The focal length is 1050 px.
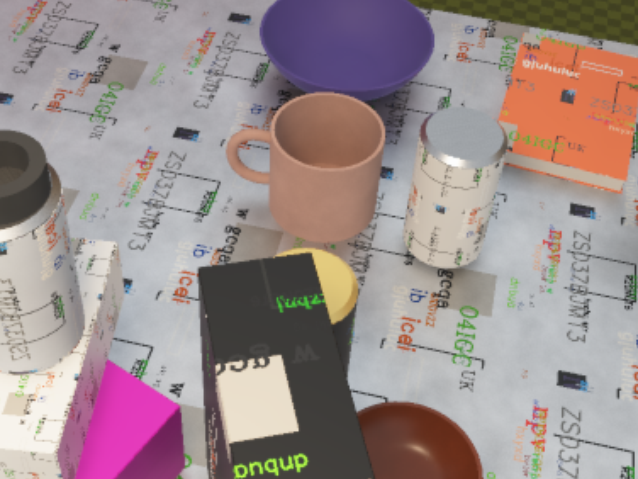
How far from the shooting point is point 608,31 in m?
2.269

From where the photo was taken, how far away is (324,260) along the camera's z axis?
0.686 m

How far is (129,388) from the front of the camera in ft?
2.187

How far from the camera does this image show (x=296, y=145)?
0.885 m

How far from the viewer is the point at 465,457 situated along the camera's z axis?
2.333ft

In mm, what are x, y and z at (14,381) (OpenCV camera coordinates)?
(-173, 80, 600)

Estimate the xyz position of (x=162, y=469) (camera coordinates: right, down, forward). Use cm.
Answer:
(-10.1, 14.8, 68.4)

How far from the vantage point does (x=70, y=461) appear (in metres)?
0.607

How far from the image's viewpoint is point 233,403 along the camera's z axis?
1.658ft

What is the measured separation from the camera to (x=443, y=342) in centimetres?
79.8

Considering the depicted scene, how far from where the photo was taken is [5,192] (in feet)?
1.652

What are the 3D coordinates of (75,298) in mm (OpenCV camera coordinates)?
(-137, 33, 590)
